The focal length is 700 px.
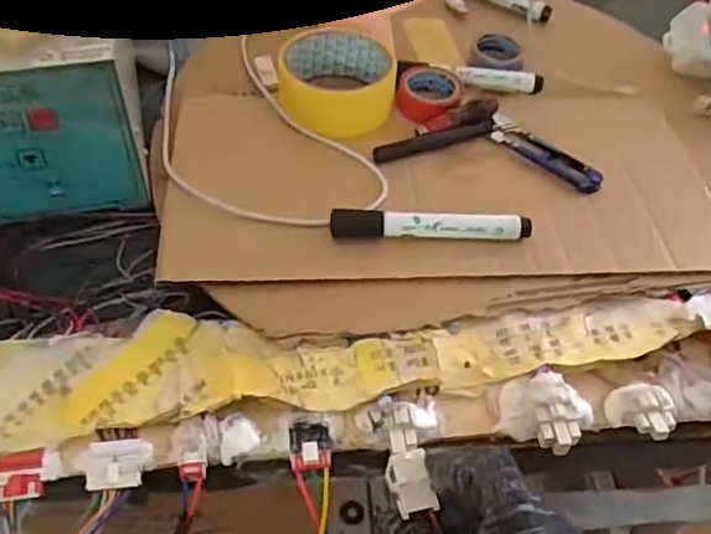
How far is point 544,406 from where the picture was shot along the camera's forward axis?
377 mm

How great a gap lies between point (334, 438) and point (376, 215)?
0.147 m

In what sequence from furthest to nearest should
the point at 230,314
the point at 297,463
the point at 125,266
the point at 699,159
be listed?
1. the point at 699,159
2. the point at 125,266
3. the point at 230,314
4. the point at 297,463

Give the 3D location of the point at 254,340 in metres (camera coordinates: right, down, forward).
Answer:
(-0.059, 0.043, 0.411)

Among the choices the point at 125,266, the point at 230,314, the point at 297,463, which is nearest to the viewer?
the point at 297,463

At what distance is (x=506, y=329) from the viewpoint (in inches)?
16.68

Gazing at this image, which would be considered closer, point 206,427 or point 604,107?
point 206,427

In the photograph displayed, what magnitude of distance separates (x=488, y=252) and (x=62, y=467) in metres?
0.279

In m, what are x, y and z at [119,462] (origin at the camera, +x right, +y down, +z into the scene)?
(-0.123, 0.102, 0.363)

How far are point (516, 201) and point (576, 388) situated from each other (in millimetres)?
150

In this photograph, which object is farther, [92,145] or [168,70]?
[168,70]

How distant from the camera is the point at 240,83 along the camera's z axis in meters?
0.560

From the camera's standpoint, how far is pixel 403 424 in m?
0.364

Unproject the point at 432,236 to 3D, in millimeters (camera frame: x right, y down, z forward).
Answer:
(50, -20, 452)

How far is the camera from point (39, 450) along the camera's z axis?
0.365 meters

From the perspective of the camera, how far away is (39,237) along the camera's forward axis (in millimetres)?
473

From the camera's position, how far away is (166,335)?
0.411 m

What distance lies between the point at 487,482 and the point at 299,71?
1.219 ft

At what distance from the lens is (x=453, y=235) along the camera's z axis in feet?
1.486

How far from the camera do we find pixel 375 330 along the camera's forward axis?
1.374ft

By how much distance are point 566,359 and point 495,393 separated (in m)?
0.047

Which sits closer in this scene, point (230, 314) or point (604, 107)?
point (230, 314)

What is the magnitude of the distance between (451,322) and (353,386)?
7.4cm
